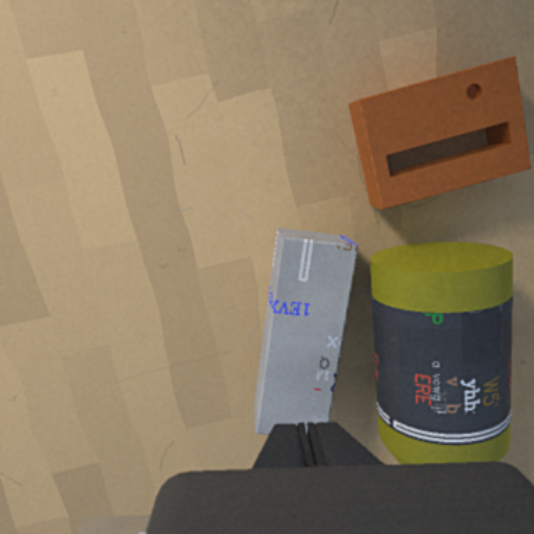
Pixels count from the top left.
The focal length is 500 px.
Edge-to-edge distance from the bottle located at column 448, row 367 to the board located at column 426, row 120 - 2 centimetres
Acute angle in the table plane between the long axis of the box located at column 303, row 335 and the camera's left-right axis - 83°
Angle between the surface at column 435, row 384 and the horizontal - 25°
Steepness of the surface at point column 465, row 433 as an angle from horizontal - 3°
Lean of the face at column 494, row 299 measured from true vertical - 67°
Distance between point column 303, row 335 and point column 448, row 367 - 6 centimetres
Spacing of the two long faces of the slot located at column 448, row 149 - 1 centimetre
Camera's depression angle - 77°
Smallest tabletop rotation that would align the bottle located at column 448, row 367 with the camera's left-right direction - 85°
